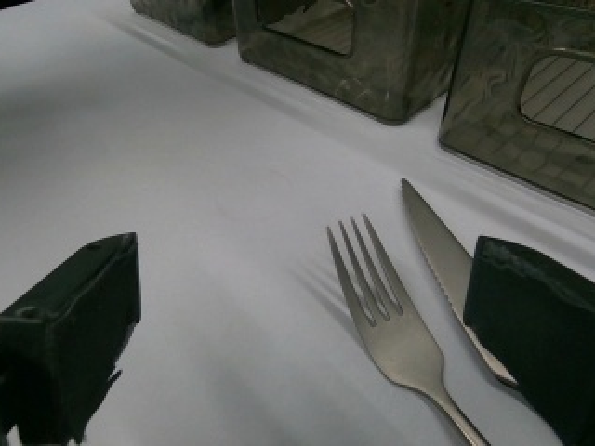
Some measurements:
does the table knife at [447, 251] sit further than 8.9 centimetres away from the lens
Yes
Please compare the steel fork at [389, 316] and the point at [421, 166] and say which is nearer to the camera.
The steel fork at [389, 316]
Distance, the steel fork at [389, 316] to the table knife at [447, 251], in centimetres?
~4.0 centimetres
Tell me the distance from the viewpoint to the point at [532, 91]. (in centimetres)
~25.3 centimetres
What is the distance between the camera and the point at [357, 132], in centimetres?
~23.3 centimetres
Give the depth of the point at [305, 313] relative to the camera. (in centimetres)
~15.4 centimetres
